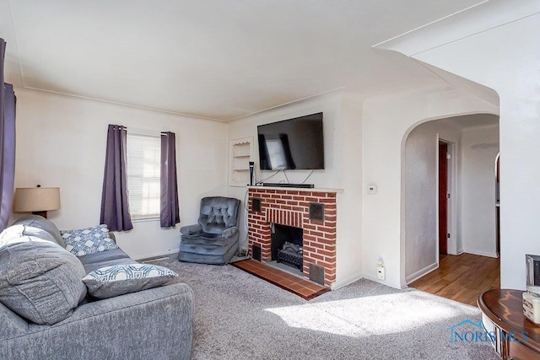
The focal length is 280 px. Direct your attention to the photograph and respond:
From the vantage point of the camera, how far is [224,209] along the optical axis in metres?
4.43

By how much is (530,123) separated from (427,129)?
7.95 ft

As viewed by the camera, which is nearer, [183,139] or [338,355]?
[338,355]

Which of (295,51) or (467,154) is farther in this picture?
(467,154)

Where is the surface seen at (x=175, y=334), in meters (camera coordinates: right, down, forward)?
(-0.54, 0.89, 1.60)

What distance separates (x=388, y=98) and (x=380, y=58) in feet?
3.59

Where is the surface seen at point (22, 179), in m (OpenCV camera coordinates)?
(-2.90, -0.01, 3.24)

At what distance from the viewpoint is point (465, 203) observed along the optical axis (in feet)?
15.9

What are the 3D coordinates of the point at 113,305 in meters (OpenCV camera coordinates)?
(-0.81, 0.65, 1.44)

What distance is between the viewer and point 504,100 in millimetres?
1656

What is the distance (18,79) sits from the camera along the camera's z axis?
2.92 metres

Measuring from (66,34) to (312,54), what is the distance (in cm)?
182

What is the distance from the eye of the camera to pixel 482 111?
2.65 metres

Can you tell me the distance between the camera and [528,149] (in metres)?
1.57

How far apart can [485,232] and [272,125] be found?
13.1 ft

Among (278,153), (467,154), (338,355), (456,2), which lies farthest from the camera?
(467,154)

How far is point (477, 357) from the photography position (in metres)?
1.95

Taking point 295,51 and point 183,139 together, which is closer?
point 295,51

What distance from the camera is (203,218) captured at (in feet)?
14.7

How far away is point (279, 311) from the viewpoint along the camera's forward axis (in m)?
2.58

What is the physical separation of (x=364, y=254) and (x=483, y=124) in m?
3.03

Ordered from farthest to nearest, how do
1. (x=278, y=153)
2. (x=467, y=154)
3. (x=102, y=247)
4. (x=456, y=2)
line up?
(x=467, y=154) → (x=278, y=153) → (x=102, y=247) → (x=456, y=2)

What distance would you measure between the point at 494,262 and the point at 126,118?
5874mm
